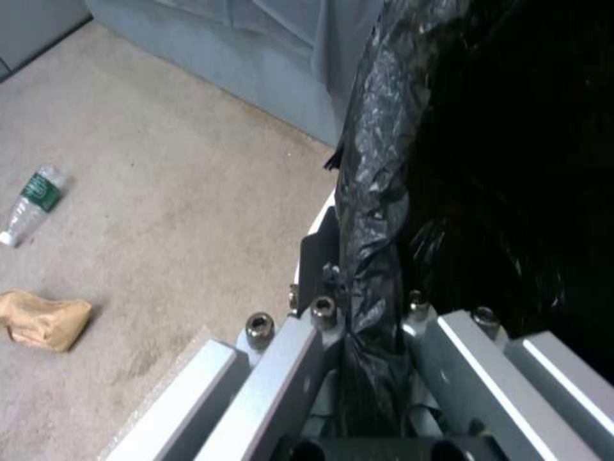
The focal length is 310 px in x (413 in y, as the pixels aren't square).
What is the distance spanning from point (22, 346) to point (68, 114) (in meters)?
0.675

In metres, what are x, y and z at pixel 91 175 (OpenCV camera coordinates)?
(-0.575, -0.118, 0.823)

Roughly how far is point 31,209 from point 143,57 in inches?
22.30

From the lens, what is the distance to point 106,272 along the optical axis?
639 millimetres

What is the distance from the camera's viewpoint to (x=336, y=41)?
18.81 inches

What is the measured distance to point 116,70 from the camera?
1.106 m

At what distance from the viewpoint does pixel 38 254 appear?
71.4 cm

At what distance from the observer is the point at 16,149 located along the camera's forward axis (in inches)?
38.54

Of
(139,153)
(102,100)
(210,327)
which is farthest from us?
(102,100)

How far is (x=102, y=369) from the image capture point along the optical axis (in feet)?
1.727

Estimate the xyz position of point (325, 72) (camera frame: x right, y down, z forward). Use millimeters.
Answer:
(28, -196, 503)

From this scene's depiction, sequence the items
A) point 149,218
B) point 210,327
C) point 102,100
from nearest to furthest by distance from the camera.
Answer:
point 210,327 < point 149,218 < point 102,100

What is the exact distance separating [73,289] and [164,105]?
18.36 inches

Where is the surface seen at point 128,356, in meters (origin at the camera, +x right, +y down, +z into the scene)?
(-0.304, 0.155, 0.526)

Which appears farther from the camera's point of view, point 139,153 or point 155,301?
point 139,153

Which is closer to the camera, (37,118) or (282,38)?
(282,38)

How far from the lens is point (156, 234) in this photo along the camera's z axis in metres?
0.659

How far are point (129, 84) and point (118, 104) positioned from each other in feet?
0.263

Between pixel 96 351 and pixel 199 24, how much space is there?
0.584 m

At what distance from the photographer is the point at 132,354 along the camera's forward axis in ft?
1.725

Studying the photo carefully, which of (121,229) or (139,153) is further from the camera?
(139,153)

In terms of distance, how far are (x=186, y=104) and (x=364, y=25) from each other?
609 mm

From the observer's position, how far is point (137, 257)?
2.093ft
